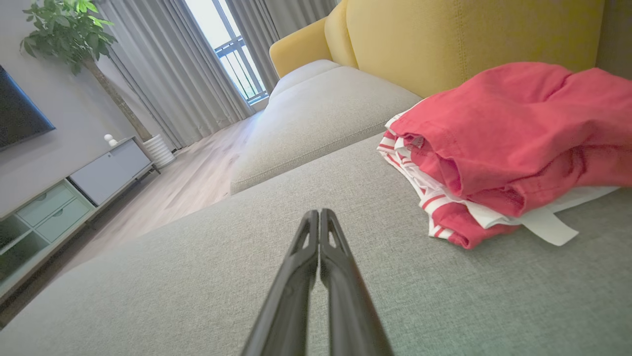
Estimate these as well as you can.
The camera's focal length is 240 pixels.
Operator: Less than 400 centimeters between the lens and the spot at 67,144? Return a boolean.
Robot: True
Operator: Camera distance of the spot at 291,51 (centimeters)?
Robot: Roughly 245.7 centimeters
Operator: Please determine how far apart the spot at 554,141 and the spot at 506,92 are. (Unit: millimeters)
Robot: Roughly 98 millimeters
